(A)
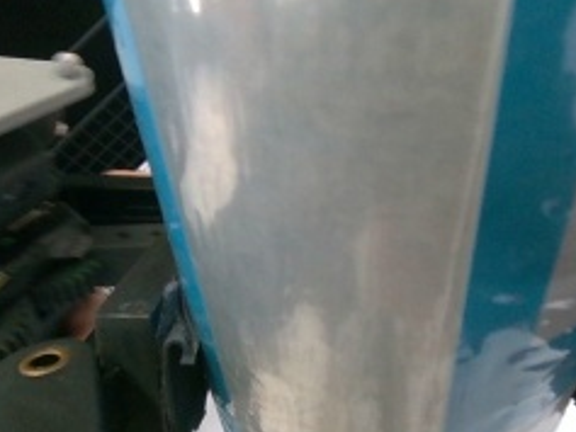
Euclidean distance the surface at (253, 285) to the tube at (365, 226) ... 0.6 inches
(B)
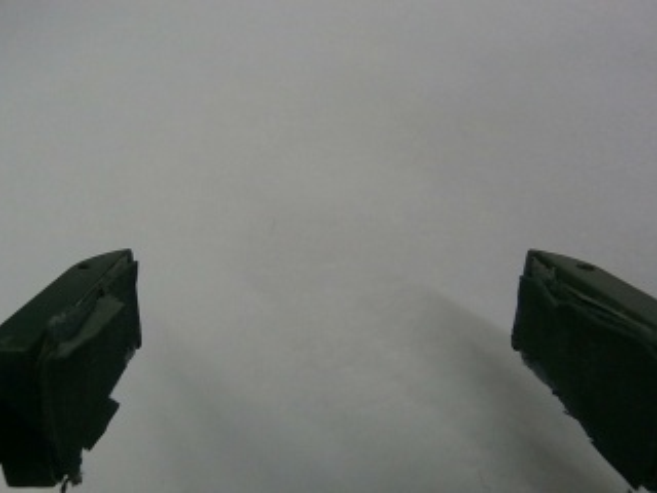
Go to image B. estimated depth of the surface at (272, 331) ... 5.9 inches
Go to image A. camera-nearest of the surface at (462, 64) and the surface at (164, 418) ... the surface at (462, 64)
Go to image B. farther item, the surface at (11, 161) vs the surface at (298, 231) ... the surface at (11, 161)
